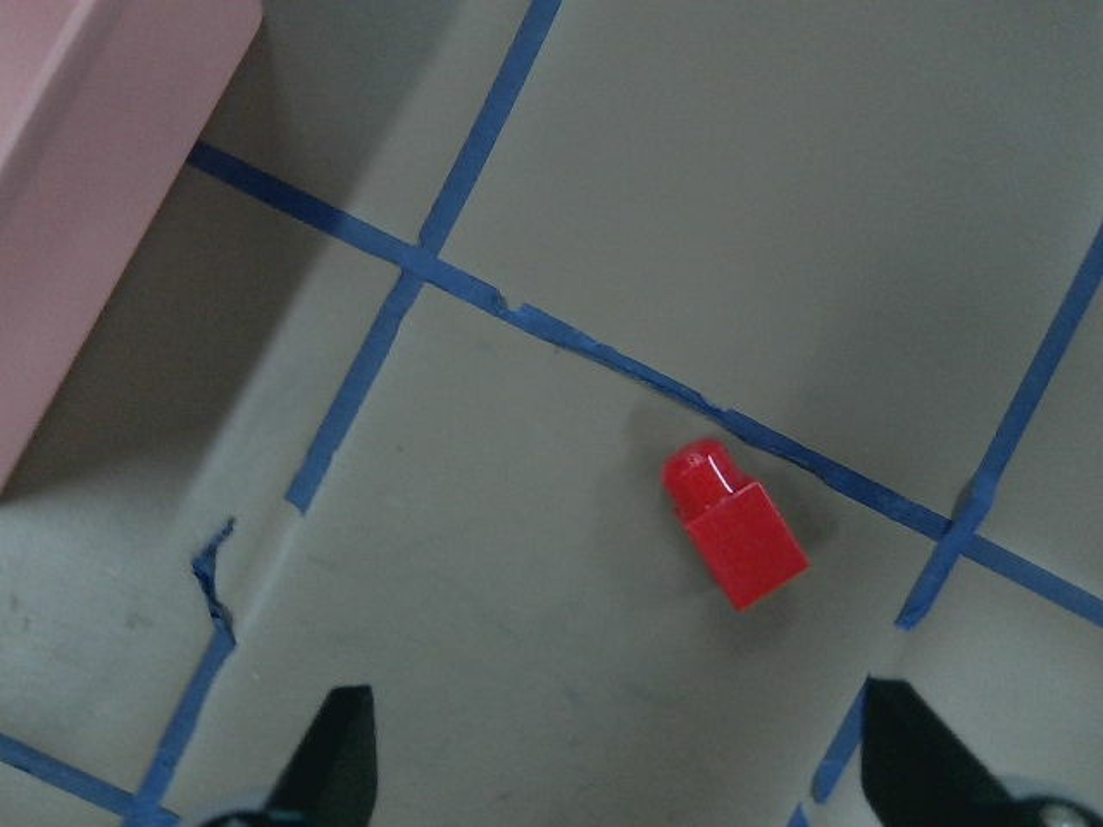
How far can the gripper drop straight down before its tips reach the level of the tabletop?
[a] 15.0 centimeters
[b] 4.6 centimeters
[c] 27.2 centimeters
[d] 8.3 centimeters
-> a
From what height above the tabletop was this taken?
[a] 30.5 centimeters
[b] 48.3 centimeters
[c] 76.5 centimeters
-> a
